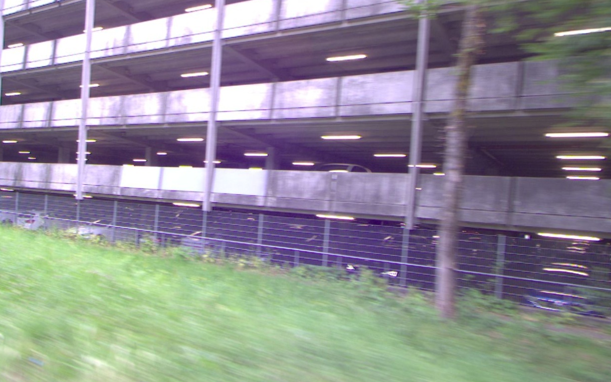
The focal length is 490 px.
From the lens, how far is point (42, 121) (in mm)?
23034

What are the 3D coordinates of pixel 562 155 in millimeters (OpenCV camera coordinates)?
(9863, -1305, 19838)

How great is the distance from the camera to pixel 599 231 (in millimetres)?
12136

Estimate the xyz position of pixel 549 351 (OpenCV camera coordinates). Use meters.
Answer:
(3.89, 2.48, 8.09)

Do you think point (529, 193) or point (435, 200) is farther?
point (435, 200)

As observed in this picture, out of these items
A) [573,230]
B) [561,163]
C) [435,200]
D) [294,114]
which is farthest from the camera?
[561,163]

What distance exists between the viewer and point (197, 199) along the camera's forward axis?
17998 millimetres

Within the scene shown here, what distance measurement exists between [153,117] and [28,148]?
19782mm

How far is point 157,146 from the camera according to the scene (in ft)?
82.4

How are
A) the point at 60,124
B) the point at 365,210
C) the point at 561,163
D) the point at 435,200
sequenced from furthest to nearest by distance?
the point at 561,163
the point at 60,124
the point at 365,210
the point at 435,200

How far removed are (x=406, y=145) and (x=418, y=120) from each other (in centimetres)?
661

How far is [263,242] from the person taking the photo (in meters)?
16.6

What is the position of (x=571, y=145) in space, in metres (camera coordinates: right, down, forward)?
(8.94, -1.46, 17.42)

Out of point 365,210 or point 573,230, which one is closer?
point 573,230

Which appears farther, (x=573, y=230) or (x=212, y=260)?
(x=212, y=260)

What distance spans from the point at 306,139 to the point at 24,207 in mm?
14650

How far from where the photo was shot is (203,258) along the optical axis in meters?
17.5

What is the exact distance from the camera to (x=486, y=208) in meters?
13.2

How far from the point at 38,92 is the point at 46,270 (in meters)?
27.5

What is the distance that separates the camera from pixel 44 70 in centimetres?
2339

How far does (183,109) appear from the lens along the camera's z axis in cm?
1856

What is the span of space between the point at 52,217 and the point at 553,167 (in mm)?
24428

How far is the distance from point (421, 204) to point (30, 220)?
2086cm
